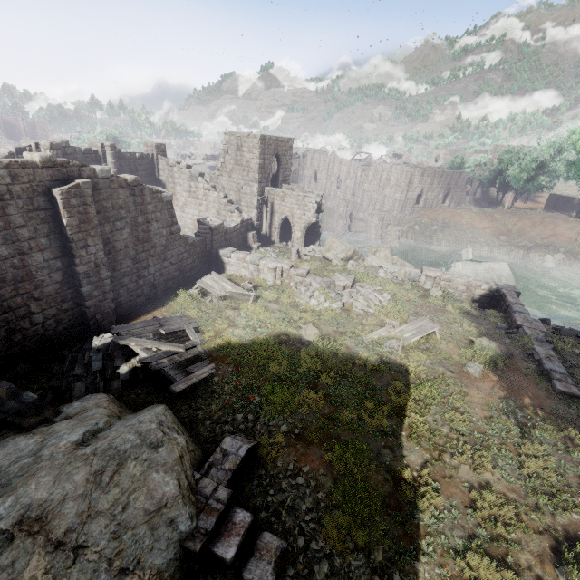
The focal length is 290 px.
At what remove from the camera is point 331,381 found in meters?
11.3

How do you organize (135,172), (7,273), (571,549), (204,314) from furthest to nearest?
(135,172)
(204,314)
(7,273)
(571,549)

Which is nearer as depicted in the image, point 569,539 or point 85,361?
point 569,539

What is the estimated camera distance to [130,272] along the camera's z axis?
14930mm

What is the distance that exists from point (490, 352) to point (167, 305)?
627 inches

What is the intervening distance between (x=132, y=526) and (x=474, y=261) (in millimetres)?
37634

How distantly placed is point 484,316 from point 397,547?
13.9m

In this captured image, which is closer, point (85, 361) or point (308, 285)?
point (85, 361)

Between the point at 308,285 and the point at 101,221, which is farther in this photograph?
the point at 308,285

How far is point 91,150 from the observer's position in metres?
20.5

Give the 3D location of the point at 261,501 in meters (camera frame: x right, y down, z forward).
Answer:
(-0.72, 5.31, 7.28)

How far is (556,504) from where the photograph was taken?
7395 millimetres

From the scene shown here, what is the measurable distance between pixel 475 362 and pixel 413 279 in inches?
390

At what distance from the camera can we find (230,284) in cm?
1811

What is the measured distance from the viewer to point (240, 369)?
458 inches

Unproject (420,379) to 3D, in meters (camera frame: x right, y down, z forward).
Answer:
(4.89, 3.36, 10.91)

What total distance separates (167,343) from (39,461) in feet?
18.3

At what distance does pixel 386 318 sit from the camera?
15516 mm

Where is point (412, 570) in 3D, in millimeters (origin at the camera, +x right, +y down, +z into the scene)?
(2602, 5943, 6145)

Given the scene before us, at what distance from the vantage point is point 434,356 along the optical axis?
1291 centimetres

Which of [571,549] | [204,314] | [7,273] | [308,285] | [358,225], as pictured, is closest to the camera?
[571,549]

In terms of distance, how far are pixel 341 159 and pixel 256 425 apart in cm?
5699

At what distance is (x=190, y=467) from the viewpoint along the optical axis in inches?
276
